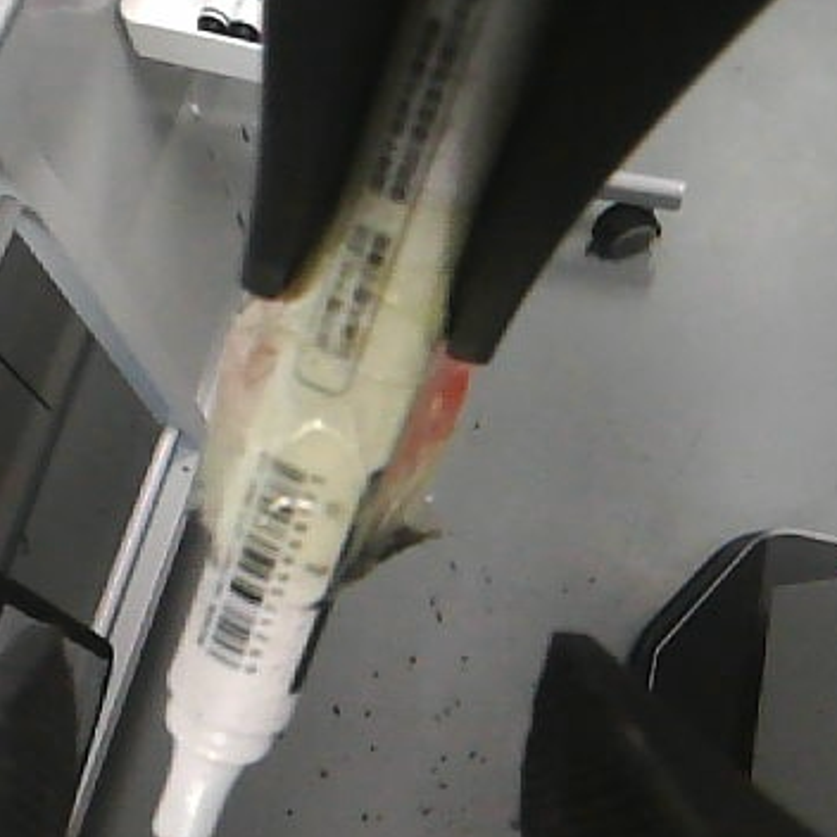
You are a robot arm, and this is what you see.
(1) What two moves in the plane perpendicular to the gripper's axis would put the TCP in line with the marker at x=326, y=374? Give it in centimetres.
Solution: right 0.3 centimeters / up 3.2 centimeters
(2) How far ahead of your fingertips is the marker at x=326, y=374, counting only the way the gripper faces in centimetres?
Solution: about 1.1 centimeters
